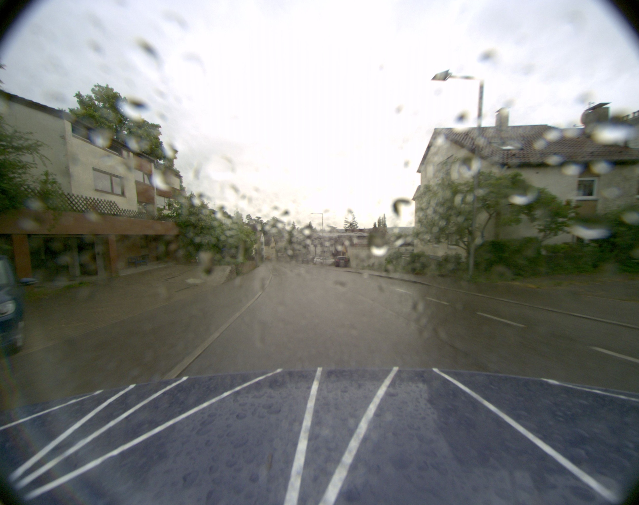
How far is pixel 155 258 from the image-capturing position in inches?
706

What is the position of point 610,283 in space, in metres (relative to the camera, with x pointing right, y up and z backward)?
(9.85, -0.95, -7.62)

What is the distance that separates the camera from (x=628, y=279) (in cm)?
798

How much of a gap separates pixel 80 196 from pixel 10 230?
210 inches

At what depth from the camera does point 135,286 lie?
10.9 meters

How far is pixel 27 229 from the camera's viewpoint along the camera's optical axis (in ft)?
26.0

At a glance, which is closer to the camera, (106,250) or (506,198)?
(506,198)

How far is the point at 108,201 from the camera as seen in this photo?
13.4m

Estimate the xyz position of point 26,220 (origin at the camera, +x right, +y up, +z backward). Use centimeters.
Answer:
(-1039, 123, -794)

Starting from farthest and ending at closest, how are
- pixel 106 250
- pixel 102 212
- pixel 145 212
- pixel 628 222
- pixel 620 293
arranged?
pixel 145 212, pixel 102 212, pixel 106 250, pixel 628 222, pixel 620 293

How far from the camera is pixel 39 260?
1117 cm

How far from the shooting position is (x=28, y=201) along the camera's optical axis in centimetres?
773

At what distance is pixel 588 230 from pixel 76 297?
20.8m

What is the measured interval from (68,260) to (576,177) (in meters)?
26.1

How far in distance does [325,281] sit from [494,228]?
9703 millimetres

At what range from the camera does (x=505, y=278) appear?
869 cm

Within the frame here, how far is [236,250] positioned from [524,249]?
1983 centimetres

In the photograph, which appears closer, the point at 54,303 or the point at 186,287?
the point at 54,303

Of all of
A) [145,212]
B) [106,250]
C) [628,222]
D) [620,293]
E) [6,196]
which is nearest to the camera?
[620,293]

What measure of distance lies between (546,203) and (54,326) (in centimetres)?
1668

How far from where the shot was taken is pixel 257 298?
939 cm

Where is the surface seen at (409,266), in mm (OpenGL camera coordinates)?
(6024, -804, -15308)

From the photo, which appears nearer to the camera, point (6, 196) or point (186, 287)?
point (6, 196)
